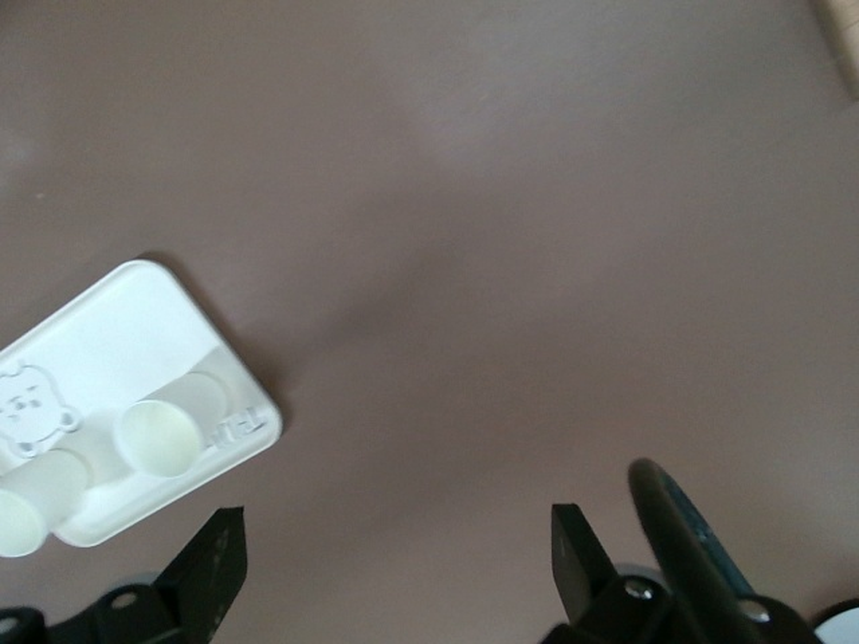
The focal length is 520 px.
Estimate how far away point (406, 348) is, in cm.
49.0
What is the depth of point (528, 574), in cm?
56.5
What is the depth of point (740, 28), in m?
0.393
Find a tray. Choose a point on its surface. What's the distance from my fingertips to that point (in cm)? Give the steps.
Where the fingertips would meet: pixel (398, 513), depth ≈ 16.4 cm
Tray: pixel (134, 330), depth ≈ 49.4 cm
Forward = object depth − fingertip depth = 49.4 − 16.4 = 33.0 cm
Right of the fingertips ≈ -27.4 cm
Down from the fingertips ≈ -5.3 cm
Distance = √(forward² + right² + down²) = √(33.0² + (-27.4)² + (-5.3)²) = 43.2 cm
